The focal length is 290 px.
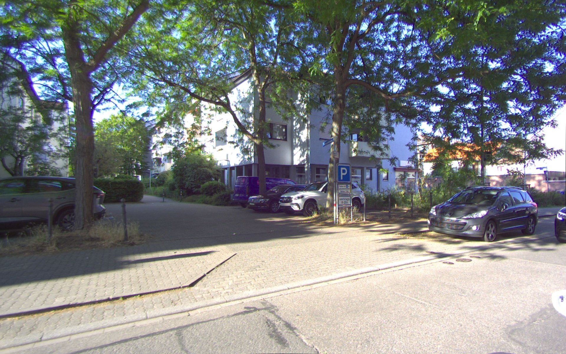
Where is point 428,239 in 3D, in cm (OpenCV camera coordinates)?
(392, 160, 794)

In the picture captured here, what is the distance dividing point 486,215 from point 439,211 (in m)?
1.18

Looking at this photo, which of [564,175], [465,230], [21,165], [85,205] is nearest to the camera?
[85,205]

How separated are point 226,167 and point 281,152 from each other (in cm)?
568

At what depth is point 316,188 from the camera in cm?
1360

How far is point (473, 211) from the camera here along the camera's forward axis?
8367mm

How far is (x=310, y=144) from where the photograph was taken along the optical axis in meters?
22.6

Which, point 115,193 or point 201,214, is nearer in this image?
point 201,214

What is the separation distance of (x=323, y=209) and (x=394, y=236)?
455 cm

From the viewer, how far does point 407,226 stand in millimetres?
9772

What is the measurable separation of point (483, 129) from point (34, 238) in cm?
1515

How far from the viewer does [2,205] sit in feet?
24.7

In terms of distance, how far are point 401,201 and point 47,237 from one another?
50.4 ft

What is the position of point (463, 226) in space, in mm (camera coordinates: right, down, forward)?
(5008, 1275, 8163)

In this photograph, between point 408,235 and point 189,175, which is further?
point 189,175

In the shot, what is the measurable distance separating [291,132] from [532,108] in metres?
16.1

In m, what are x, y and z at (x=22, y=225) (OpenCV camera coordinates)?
(-7.14, 1.20, 7.88)

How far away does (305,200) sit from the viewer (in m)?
13.1

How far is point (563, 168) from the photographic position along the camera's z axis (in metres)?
33.4

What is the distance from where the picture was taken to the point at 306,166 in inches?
879

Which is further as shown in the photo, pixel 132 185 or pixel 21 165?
pixel 21 165

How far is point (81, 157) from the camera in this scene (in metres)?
7.51

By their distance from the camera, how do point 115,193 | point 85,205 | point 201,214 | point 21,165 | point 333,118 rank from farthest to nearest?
point 21,165, point 115,193, point 201,214, point 333,118, point 85,205
